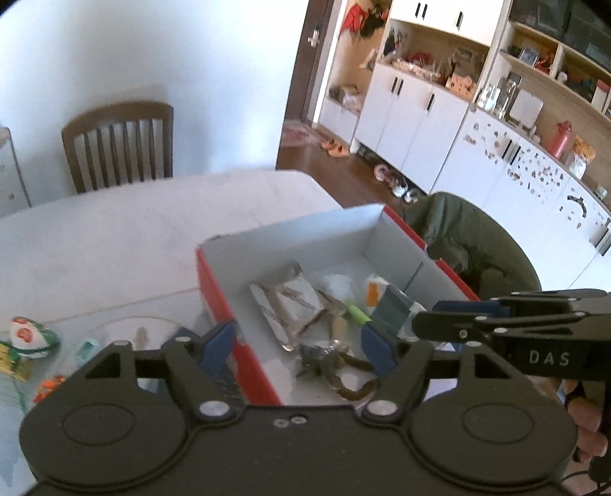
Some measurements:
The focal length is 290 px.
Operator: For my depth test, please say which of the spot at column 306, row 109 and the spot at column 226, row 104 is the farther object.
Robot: The spot at column 306, row 109
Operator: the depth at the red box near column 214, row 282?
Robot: 9.9 inches
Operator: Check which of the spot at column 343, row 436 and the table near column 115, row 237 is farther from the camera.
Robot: The table near column 115, row 237
